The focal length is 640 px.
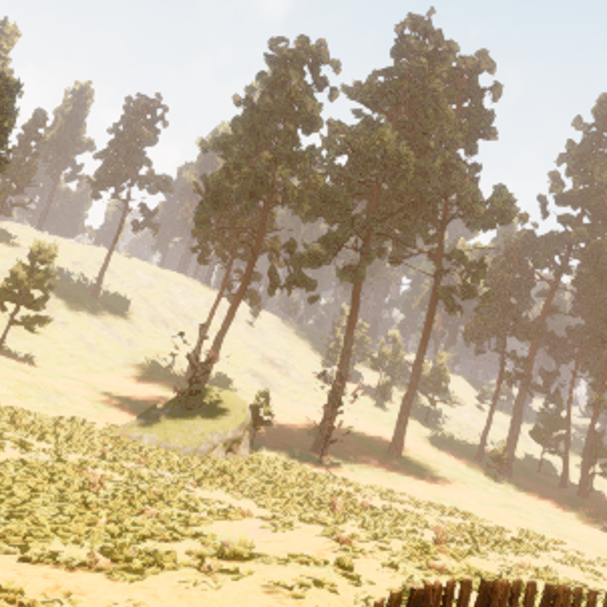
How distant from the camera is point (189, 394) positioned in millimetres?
37361

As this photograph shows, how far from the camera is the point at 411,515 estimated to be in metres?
31.8

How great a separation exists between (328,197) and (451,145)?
42.5ft

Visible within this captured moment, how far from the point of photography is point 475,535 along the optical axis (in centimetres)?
3098

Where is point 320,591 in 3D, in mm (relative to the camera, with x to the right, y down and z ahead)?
(386, 4916, 11489)

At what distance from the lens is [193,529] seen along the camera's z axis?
1716cm

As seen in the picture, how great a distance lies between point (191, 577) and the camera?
447 inches

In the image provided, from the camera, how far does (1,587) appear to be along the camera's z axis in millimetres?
9997

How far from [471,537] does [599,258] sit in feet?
135

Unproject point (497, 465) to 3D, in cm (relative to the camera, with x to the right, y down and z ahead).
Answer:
(1813, 1470, 5850)

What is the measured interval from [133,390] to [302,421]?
610 inches

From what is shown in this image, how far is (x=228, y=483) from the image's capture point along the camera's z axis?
94.3 feet

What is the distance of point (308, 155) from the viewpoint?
149 ft

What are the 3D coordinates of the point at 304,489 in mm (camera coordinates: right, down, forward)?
(289, 8759, 31639)

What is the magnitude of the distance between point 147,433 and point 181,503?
44.5 ft

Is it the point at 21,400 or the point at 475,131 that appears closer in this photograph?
the point at 21,400

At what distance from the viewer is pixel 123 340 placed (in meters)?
67.8

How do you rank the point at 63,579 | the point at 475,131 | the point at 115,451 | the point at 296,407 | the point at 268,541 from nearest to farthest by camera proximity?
the point at 63,579 → the point at 268,541 → the point at 115,451 → the point at 475,131 → the point at 296,407

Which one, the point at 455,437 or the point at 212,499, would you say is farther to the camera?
the point at 455,437

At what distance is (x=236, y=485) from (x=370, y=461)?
23228mm

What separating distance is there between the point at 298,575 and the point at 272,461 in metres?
25.5

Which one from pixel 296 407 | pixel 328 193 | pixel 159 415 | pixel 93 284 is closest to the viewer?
pixel 159 415

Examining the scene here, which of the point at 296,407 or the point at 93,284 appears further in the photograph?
the point at 93,284
